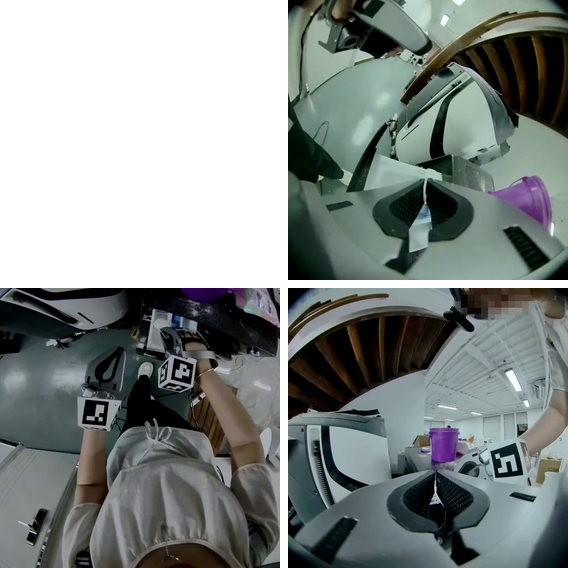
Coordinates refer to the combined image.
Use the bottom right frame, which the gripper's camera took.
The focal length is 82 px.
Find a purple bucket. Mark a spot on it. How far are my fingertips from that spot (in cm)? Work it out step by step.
Where the fingertips would meet: pixel (439, 466), depth ≈ 11.0 cm
Purple bucket: pixel (444, 444), depth ≈ 37.0 cm
Forward = object depth - fingertip depth = 37.0 - 11.0 = 26.0 cm
Right of the fingertips ≈ 3.9 cm
Down from the fingertips ≈ 1.8 cm
Straight-line distance = √(forward² + right² + down²) = √(26.0² + 3.9² + 1.8²) = 26.4 cm
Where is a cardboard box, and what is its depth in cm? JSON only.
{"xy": [421, 440], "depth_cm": 125.6}
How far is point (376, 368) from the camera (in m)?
0.928
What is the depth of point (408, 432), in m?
1.702
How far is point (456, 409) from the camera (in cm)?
447.9
